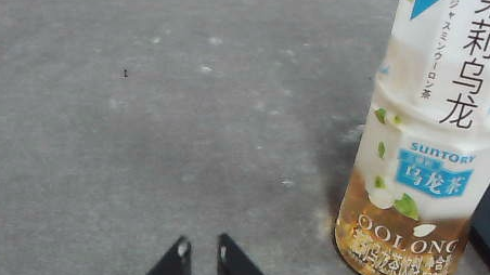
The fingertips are 11.7 cm off the table.
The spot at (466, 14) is 15.1 cm above the table.
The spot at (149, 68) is 0.0 cm above the table.
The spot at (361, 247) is 2.5 cm above the table.
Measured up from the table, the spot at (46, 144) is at 0.0 cm.
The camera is 20.9 cm above the table.
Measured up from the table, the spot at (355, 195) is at 5.3 cm.
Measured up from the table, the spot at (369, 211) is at 4.9 cm.
